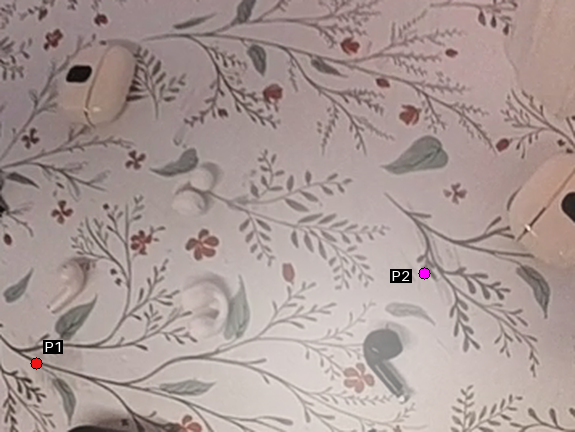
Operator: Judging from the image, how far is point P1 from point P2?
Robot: Straight line: 21.5 centimeters.
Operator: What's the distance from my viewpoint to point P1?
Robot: Depth: 28.0 centimeters.
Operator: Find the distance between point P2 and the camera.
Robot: I'd say 26.0 centimeters.
